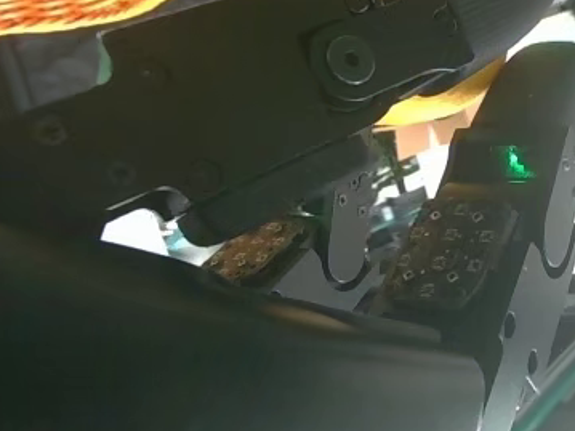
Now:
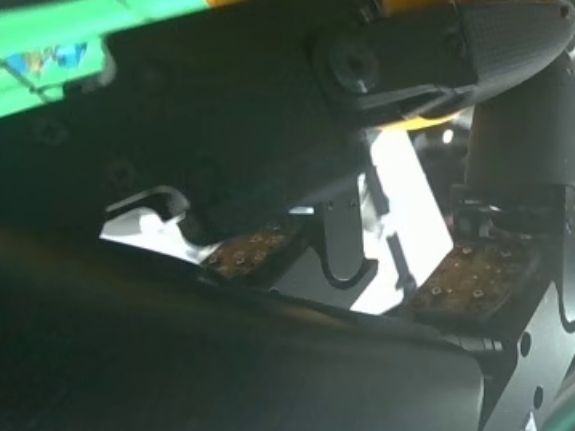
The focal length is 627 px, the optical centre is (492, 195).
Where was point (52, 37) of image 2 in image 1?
out of view
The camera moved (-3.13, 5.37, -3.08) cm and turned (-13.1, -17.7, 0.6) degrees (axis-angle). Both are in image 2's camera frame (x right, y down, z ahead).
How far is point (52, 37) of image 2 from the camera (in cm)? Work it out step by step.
Same point in image 1: out of view, so can't triangulate
Depth ≈ 77.4 cm
